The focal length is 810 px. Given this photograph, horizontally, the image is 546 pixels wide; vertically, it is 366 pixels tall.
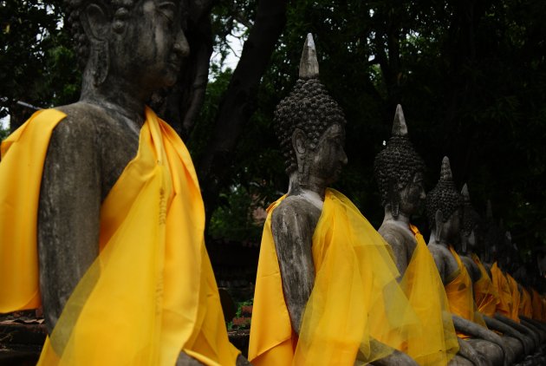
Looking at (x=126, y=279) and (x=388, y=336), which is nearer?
(x=126, y=279)

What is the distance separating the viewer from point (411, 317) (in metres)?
4.13

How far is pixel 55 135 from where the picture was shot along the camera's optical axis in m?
2.22

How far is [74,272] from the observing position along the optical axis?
2129 mm

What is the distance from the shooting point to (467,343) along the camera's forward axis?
5516 mm

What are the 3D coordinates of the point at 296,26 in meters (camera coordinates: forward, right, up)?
(10.93, 0.32, 2.12)

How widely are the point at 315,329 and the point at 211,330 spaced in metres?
1.28

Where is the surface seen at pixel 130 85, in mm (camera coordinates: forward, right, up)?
(2539, -448, 307)

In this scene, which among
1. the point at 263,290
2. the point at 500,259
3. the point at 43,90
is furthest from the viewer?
the point at 500,259

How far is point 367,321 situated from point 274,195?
8.26 m

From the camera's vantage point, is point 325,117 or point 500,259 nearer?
point 325,117

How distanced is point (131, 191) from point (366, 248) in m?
1.90

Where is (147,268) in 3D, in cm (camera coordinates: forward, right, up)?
(216, -34, -23)

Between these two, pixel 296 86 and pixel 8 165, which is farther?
pixel 296 86

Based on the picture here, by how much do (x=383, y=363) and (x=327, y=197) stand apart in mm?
859

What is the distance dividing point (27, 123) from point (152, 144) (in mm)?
380

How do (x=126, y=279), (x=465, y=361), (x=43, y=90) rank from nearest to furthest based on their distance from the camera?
(x=126, y=279)
(x=465, y=361)
(x=43, y=90)

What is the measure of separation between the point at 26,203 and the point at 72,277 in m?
0.23

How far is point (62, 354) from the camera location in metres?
2.05

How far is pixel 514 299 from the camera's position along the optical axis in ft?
32.6

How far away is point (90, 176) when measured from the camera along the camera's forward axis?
2.23 metres

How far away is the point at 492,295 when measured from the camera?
27.0 feet

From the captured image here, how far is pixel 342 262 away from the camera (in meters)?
3.74
